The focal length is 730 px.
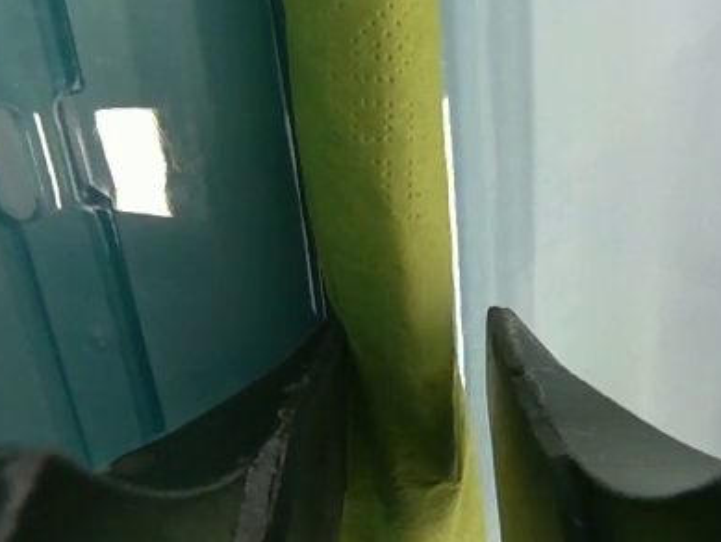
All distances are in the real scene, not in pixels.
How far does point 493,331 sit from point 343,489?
0.04 meters

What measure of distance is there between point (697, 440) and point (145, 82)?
1.041 feet

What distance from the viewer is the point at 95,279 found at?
4.45 inches

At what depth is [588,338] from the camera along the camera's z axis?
235mm

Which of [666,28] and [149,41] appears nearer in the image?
[149,41]

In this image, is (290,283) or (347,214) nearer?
(347,214)

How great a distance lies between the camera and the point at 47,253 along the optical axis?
10.7 centimetres

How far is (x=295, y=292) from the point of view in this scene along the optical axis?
139 mm

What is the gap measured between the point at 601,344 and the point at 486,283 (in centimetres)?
7.7

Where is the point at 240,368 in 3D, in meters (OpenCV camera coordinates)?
(-0.022, 0.017, 0.135)

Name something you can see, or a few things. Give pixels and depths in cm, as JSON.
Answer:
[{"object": "basin", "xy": [50, 251], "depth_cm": 10.8}, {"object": "olive-green paper napkin", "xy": [364, 65], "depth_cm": 10.5}]

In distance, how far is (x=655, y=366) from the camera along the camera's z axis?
0.917 feet

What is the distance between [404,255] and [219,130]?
3.7 centimetres

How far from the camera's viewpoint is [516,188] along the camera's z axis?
187mm

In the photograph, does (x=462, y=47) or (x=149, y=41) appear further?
(x=462, y=47)

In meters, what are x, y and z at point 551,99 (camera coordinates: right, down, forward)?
(0.051, -0.046, 0.189)

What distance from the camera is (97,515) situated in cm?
4.2

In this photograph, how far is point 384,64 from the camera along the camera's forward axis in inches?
4.14
